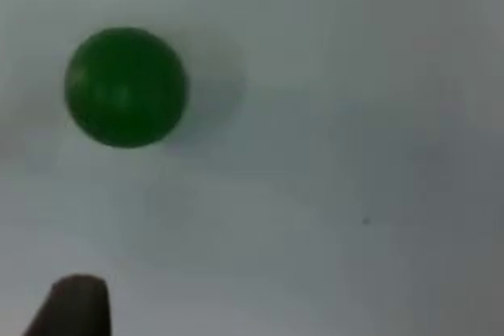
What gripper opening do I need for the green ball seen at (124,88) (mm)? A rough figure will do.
I'd estimate 44 millimeters.
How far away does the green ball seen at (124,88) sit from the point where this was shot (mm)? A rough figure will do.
Estimated at 335 millimeters.
